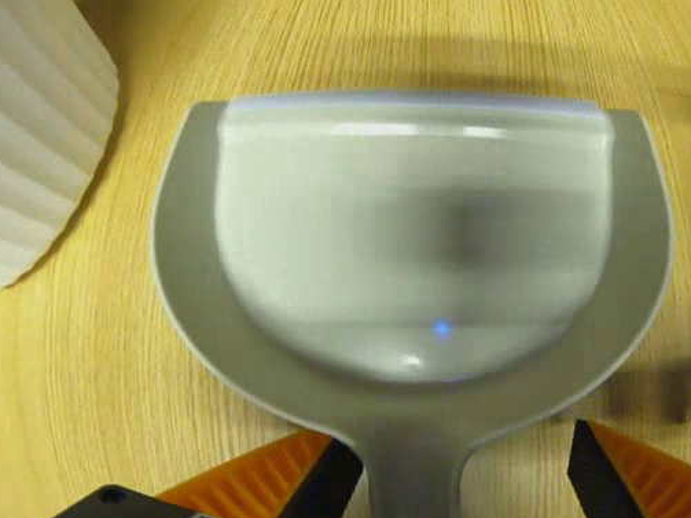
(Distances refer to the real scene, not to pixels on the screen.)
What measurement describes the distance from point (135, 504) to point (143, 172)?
161 millimetres

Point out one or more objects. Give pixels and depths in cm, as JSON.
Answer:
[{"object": "dustpan", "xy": [408, 238], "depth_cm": 15.5}]

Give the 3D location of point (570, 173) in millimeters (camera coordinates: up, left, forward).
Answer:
(37, -83, 147)

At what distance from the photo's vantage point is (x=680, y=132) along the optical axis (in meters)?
0.154

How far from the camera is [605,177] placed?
0.472 feet

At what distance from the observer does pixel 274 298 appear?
15.9 centimetres

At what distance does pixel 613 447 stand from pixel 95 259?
22.2cm

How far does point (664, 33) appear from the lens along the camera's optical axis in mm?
167

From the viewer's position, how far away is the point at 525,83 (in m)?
0.174

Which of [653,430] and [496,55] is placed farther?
[496,55]

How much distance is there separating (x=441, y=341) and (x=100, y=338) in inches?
5.86

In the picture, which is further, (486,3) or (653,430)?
(486,3)

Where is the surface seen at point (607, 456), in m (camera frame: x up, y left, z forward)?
(-0.065, -0.070, 0.096)

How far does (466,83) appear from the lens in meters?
0.178

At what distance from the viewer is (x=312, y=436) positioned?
5.08 inches

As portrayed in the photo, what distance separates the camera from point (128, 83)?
211 millimetres

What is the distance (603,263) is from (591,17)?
0.164 m
